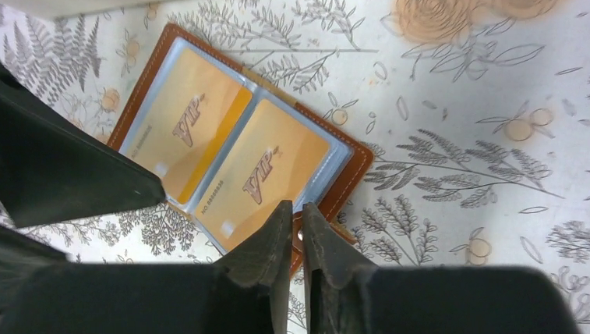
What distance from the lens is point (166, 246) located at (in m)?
0.236

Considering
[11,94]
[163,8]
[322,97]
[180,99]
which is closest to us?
[11,94]

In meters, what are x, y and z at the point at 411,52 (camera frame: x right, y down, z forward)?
(0.062, -0.061, 0.179)

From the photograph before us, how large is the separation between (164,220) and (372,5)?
19.3cm

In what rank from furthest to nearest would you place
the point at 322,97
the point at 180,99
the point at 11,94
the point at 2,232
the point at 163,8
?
the point at 163,8, the point at 180,99, the point at 322,97, the point at 11,94, the point at 2,232

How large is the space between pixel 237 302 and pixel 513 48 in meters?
0.181

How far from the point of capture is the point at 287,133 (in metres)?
0.189

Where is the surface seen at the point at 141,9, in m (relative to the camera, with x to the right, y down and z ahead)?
(-0.116, -0.118, 0.254)

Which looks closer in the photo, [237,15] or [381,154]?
[381,154]

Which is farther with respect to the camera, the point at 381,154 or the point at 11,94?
the point at 381,154

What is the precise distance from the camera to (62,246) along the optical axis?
0.278 meters

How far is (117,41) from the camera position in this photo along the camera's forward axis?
10.32 inches

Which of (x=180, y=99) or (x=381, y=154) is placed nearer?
(x=381, y=154)

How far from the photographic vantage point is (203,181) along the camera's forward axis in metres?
0.209

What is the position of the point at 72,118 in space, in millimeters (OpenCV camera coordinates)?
(-184, -40, 278)

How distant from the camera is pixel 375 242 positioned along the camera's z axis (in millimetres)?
183

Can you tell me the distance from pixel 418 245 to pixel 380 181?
0.038 m

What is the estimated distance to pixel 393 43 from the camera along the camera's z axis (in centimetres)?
18.3

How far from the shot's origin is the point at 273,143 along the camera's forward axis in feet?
0.628

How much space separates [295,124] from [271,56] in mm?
53

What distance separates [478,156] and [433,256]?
0.055m

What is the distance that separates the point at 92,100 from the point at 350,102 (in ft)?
0.690

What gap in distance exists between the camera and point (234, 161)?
20.1 cm
